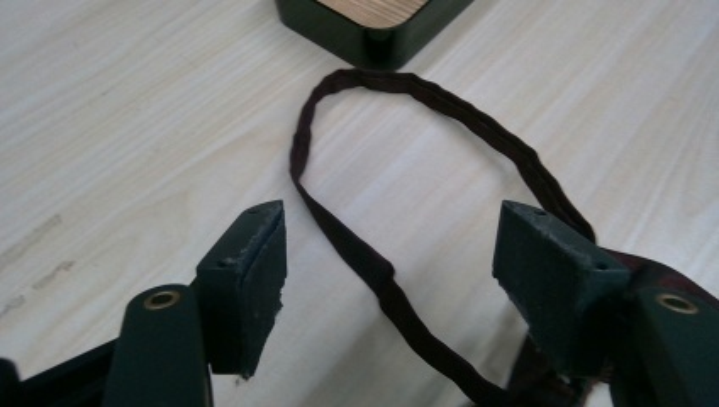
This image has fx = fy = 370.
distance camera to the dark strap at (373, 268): 15.7 cm
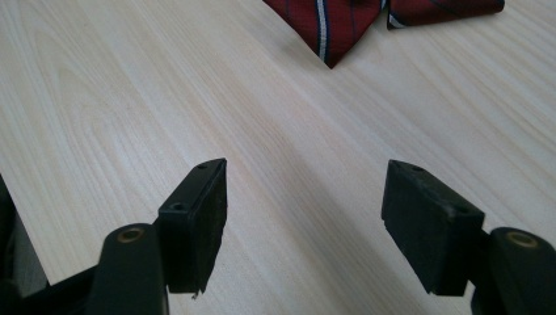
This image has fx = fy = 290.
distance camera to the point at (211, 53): 19.1 cm
